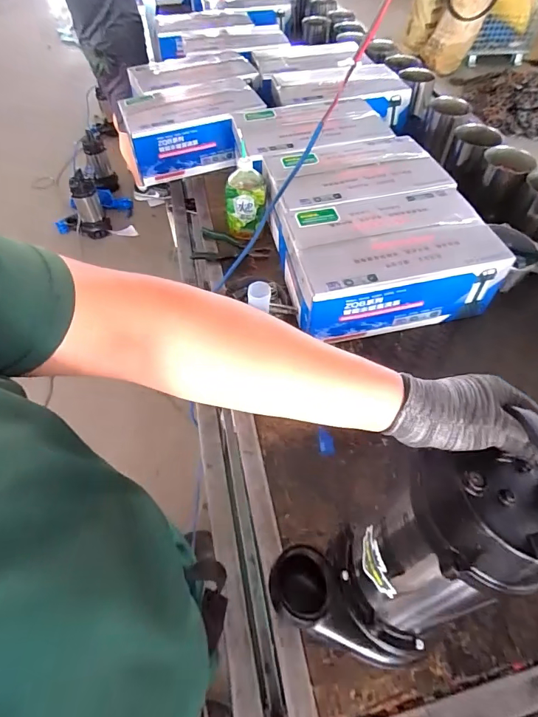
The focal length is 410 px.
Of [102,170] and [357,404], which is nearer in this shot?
[357,404]

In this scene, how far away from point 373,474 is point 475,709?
284 millimetres

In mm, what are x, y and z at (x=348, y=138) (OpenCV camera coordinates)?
(211, -588, 990)

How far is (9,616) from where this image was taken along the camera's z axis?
0.24m

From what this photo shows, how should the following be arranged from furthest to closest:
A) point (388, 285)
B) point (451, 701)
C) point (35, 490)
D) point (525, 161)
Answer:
point (525, 161)
point (388, 285)
point (451, 701)
point (35, 490)

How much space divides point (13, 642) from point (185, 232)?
0.93 meters

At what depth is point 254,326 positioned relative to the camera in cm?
37.1

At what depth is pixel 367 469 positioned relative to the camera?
750 millimetres

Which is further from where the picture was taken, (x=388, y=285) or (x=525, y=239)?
(x=525, y=239)

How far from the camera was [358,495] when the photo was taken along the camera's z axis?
73.7cm

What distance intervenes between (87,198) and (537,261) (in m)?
1.96

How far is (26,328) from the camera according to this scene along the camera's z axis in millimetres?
271

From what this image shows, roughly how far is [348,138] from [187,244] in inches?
20.05

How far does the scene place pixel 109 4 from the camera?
1.45m

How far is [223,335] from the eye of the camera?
0.36 metres

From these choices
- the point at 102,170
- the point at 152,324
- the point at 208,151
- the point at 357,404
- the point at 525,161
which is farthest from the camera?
the point at 102,170

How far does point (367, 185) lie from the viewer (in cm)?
87.0

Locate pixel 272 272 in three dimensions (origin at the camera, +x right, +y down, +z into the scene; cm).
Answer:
(0.9, -22.5, 99.4)

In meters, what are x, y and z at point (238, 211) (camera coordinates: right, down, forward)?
(-0.075, -0.370, 0.951)

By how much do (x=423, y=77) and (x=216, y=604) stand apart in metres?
1.49

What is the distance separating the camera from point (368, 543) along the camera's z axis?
1.689ft

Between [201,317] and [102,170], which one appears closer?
[201,317]

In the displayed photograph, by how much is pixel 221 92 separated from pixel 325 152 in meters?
0.44
